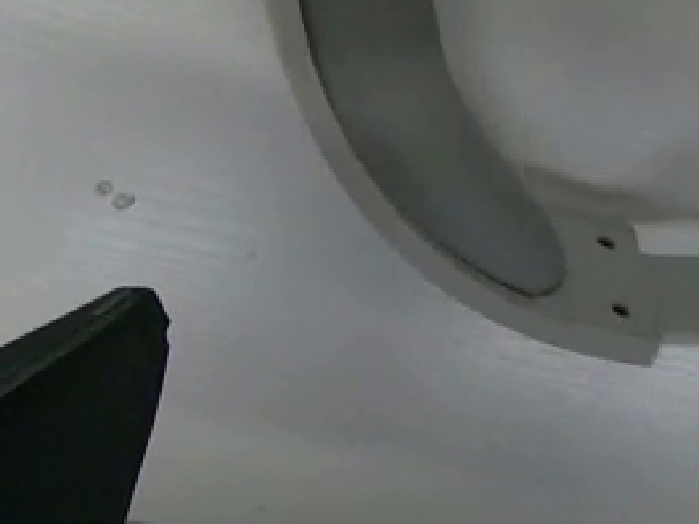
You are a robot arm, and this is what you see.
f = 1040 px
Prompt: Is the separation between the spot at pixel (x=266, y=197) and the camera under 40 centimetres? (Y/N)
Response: Y

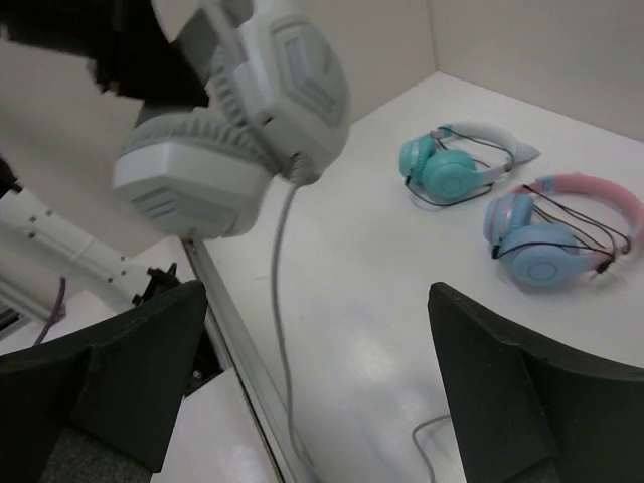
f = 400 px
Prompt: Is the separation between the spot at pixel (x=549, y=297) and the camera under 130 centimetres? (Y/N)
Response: Y

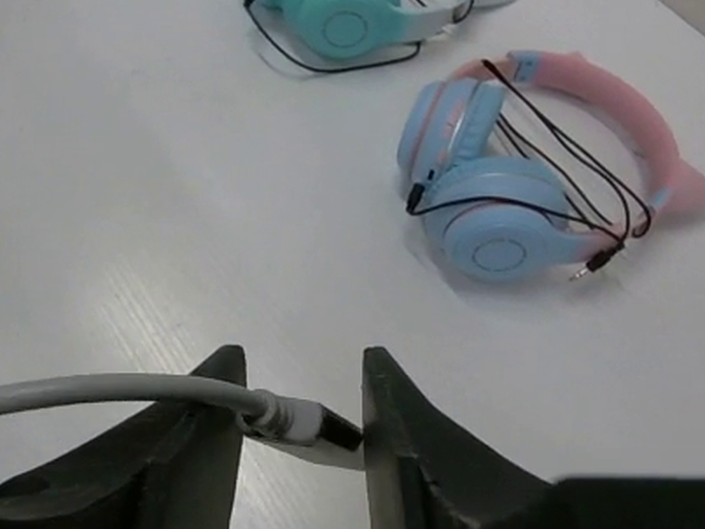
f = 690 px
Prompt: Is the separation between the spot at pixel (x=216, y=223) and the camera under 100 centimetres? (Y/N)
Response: Y

